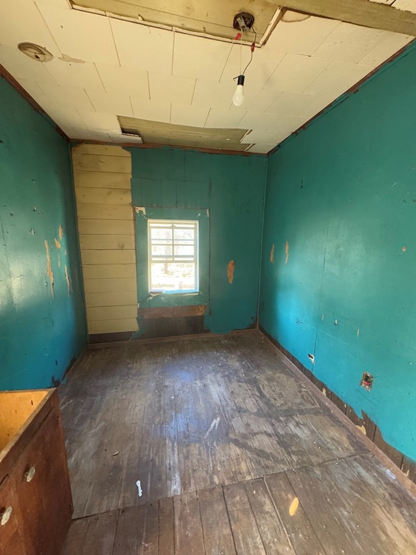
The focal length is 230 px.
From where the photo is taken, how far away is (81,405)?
2.07 m

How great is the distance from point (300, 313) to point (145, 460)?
6.43 feet

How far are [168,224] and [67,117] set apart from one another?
1.49 m

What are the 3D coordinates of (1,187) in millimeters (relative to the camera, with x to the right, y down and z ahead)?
(-1409, -612, 1550)

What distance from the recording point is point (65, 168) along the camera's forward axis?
261 cm

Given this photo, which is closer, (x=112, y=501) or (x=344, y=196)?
(x=112, y=501)

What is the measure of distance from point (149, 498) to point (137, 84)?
9.04 ft

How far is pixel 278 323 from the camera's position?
3031mm

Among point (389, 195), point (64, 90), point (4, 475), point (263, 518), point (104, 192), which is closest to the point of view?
point (4, 475)

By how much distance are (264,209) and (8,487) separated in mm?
3458

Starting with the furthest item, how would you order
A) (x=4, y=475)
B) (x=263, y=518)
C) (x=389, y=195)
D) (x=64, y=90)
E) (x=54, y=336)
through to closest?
(x=54, y=336) > (x=64, y=90) > (x=389, y=195) > (x=263, y=518) > (x=4, y=475)

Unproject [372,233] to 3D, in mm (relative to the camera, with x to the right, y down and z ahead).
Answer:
(1199, -317, 1652)

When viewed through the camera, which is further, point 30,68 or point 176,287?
point 176,287

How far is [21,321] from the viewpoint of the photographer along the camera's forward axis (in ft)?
5.58

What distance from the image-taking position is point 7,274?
1.58 m

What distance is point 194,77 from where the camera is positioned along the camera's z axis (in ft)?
5.30

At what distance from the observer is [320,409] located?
2.04 metres

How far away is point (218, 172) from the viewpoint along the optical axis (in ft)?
10.3

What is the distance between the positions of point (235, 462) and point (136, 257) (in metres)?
2.45

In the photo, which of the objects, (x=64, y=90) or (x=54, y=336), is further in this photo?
(x=54, y=336)

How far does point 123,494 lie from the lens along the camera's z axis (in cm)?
134

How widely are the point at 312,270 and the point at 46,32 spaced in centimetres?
259

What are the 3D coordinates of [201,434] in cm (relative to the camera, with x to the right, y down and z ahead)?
(-5, 122, 176)
